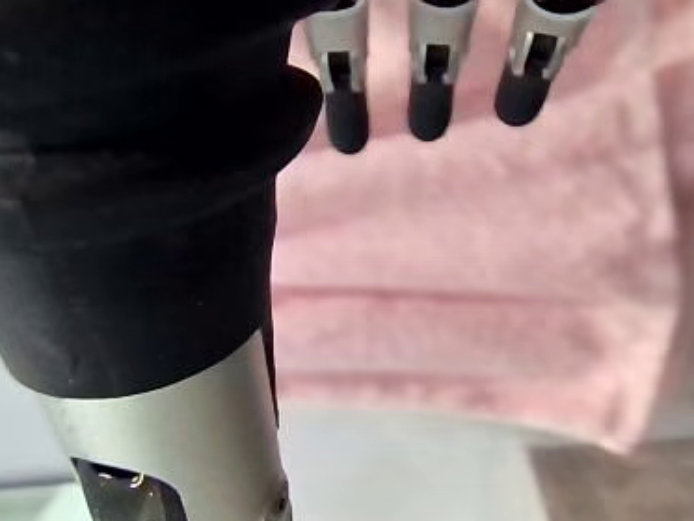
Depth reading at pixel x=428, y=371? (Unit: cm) 39.7 centimeters
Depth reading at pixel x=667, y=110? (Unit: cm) 34.4 centimeters
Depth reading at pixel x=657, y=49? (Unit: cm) 33.3 centimeters
